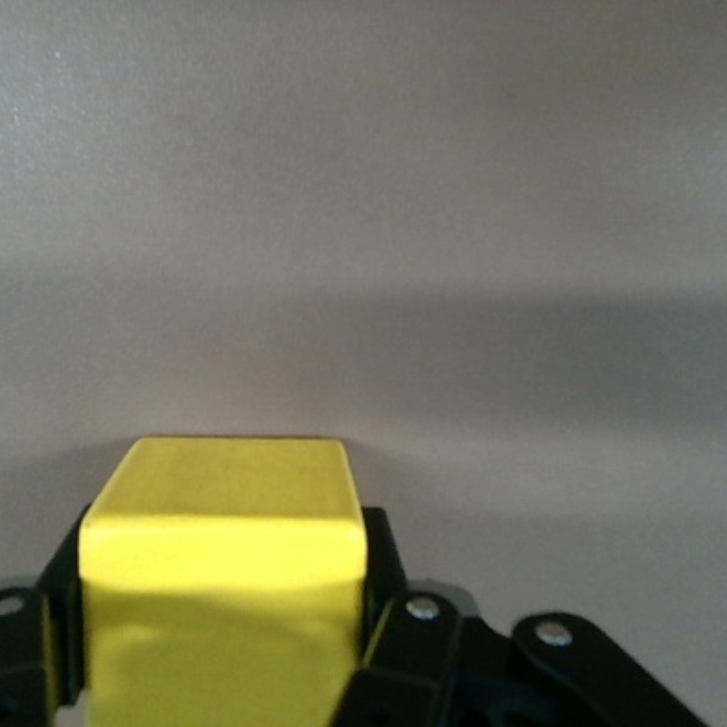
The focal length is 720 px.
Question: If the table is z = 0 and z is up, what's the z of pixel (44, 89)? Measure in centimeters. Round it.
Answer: 0

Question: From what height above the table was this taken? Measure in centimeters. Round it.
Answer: 16

